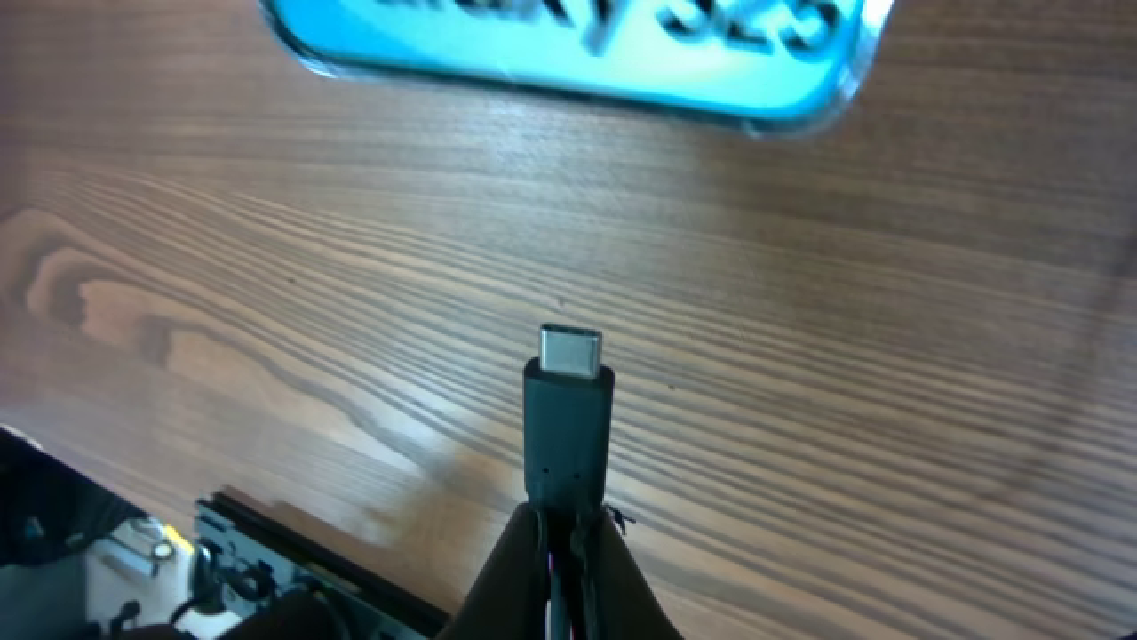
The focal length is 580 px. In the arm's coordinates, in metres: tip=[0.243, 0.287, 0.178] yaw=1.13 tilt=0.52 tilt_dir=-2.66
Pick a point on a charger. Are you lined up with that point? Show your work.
Charger: pixel (569, 400)
Where the gripper would land: (734, 349)
Offset right in the image ≈ 0.005 m (as if seen from straight overhead; perspective puts the point's pixel left of the landing spot)
Offset up in the image ≈ 0.024 m (as if seen from straight overhead; perspective puts the point's pixel below the landing spot)
Image right, in the arm's axes = (cos(yaw), sin(yaw)) = (cos(1.13), sin(1.13)) = (0.427, 0.904)
Image up, in the arm's axes = (-sin(yaw), cos(yaw)) = (-0.904, 0.427)
Move = offset right * image right + offset up * image up = 0.005 * (0.427, 0.904) + 0.024 * (-0.904, 0.427) = (-0.020, 0.015) m
Goal = tip + move = (0.243, 0.287) + (-0.020, 0.015) = (0.223, 0.302) m
Distance to move = sqrt((-0.020)^2 + 0.015^2) = 0.025 m
Lined up (within 0.02 m)? 0.025 >= 0.02, so no
